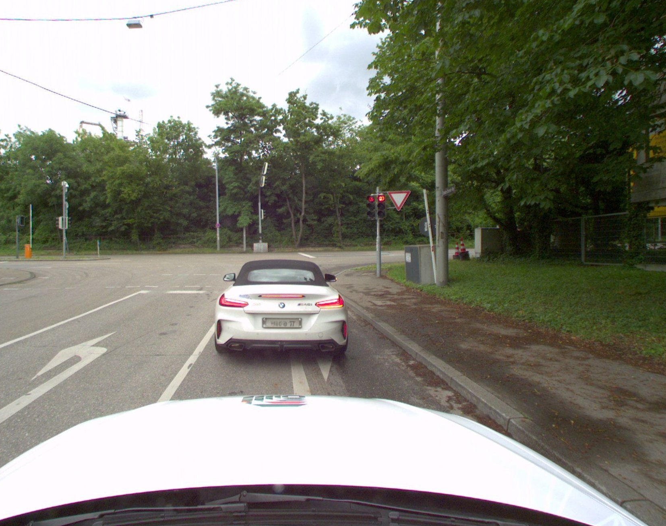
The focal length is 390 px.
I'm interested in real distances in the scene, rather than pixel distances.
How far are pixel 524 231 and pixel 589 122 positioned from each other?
17.0 m

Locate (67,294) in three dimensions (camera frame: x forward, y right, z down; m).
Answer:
(10.92, -8.24, 0.99)

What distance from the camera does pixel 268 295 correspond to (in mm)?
4936

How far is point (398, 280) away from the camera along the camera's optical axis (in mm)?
14219

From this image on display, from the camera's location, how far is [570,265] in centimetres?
1524

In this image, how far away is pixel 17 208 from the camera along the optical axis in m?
34.1

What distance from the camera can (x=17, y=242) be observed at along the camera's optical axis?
36.4 metres

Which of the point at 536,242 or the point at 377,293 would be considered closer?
the point at 377,293

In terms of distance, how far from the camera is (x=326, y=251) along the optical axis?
39.7 metres

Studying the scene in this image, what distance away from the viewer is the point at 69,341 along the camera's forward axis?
563 centimetres

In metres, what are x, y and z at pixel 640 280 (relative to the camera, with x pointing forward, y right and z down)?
(10.58, 7.02, 0.37)

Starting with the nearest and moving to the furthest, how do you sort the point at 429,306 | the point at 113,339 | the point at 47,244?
the point at 113,339 < the point at 429,306 < the point at 47,244

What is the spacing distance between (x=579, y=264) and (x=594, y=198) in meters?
7.30

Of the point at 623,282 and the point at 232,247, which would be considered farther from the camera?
the point at 232,247

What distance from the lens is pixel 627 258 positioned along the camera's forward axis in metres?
15.2

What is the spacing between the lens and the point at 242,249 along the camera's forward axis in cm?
3981

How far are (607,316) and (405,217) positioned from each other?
4068 centimetres

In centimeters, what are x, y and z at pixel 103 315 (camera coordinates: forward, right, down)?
(789, -507, 115)

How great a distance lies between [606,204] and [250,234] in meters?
34.5

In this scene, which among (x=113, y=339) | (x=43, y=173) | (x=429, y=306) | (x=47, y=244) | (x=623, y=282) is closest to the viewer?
(x=113, y=339)

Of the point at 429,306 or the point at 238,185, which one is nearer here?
the point at 429,306

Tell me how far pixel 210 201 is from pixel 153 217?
28.1 ft

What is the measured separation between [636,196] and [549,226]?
4.26 metres
